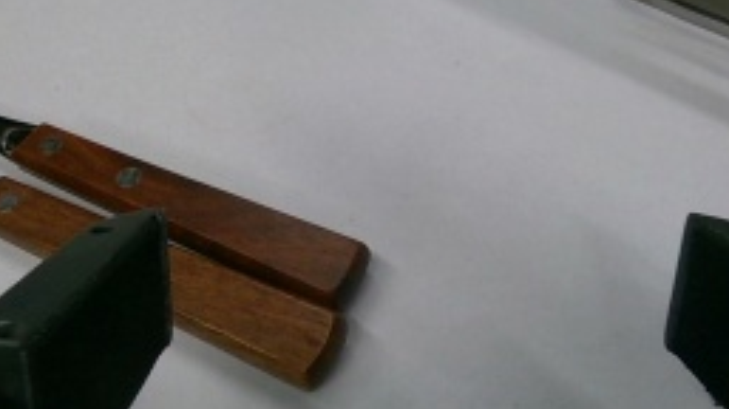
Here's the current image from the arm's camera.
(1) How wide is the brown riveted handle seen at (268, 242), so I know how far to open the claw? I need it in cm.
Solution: ~1.4 cm.
